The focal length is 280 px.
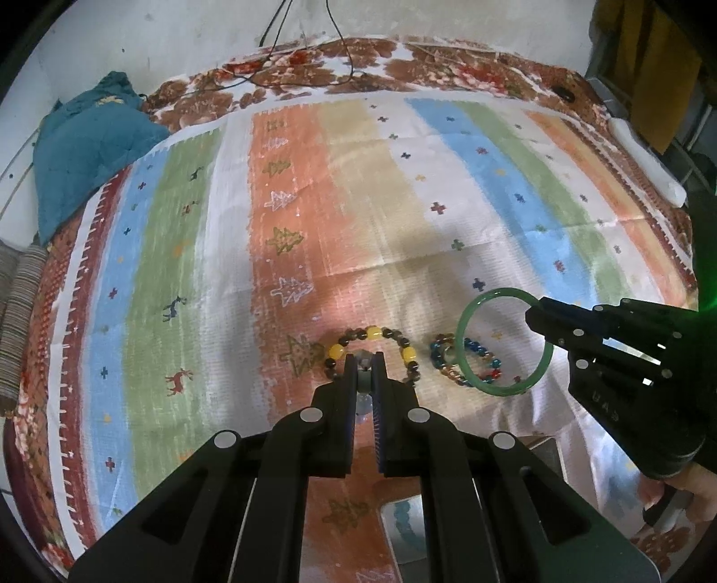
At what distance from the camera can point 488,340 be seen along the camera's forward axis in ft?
0.820

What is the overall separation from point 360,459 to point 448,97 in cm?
69.2

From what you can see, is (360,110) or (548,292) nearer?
(548,292)

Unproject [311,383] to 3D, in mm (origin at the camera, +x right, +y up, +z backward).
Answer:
(-45, -75, -226)

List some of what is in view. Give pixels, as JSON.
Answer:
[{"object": "brown-and-yellow bead bracelet", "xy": [374, 334]}, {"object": "teal cloth", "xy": [85, 153]}, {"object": "multicoloured glass bead bracelet", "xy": [482, 354]}]

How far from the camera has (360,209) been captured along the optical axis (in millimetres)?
319

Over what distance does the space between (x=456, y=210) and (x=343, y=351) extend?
0.731 ft

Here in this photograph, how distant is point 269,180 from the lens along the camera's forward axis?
340 millimetres

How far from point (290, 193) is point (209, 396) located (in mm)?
257

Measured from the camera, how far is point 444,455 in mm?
62

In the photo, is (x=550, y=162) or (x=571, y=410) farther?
(x=550, y=162)

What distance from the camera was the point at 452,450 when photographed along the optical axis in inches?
2.50

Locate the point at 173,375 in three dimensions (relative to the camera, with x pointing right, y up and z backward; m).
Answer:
(-0.192, -0.081, -0.222)

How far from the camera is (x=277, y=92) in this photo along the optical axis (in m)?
0.470

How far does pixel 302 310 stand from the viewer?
0.258 meters

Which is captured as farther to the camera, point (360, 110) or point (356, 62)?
point (356, 62)

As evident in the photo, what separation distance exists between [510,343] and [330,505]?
0.226 m

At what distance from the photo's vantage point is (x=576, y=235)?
319 millimetres
